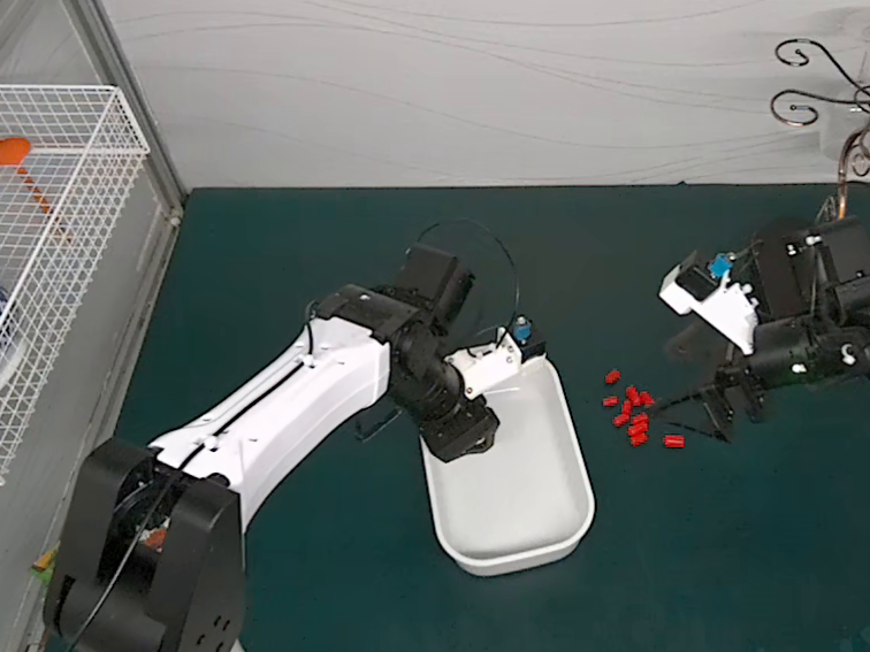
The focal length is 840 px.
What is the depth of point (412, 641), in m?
0.84
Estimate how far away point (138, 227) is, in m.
1.21
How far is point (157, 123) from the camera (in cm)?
116.2
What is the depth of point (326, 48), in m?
1.07
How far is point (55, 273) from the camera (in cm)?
67.6
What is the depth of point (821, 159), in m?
1.07
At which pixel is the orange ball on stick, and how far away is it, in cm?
(8, 152), 81.2 cm
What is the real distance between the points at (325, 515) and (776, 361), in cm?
47.0
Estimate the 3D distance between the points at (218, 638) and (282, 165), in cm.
85.4
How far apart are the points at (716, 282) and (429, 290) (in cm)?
24.2
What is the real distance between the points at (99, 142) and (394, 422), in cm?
35.8
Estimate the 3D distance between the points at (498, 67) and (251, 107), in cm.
35.2
